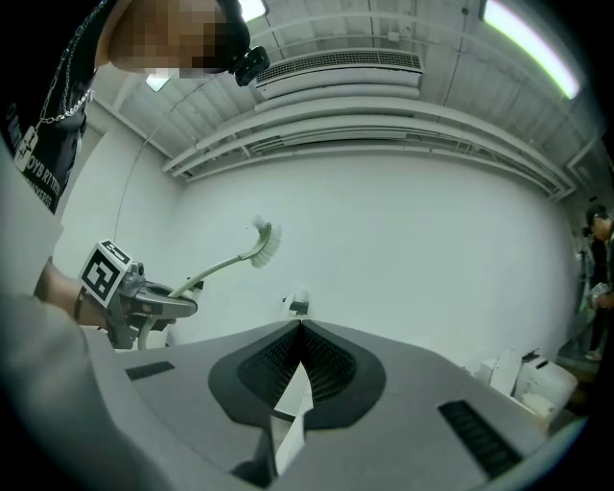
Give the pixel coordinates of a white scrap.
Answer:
[291, 408]

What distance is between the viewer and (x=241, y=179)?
148.2cm

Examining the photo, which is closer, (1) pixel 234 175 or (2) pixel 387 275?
(2) pixel 387 275

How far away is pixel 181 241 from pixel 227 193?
2.838 ft

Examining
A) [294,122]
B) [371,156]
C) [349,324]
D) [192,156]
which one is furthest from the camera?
[192,156]

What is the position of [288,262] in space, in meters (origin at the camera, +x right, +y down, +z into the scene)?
(-0.134, 0.116, 1.060)

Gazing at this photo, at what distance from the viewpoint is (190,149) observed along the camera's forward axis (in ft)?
3.930

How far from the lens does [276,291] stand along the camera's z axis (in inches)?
40.21

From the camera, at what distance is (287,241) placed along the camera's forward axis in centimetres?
110.9

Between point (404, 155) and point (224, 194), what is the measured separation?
1.888 m

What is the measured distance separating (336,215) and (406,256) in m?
0.570

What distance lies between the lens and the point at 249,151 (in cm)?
133.3

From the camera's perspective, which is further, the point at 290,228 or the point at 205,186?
the point at 205,186

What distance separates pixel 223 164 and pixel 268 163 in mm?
716

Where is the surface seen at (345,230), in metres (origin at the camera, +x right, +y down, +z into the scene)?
(0.280, -0.113, 1.013)

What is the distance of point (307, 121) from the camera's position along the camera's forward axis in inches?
37.82

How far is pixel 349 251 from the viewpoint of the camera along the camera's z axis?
966 mm

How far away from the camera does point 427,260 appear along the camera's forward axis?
2.649ft
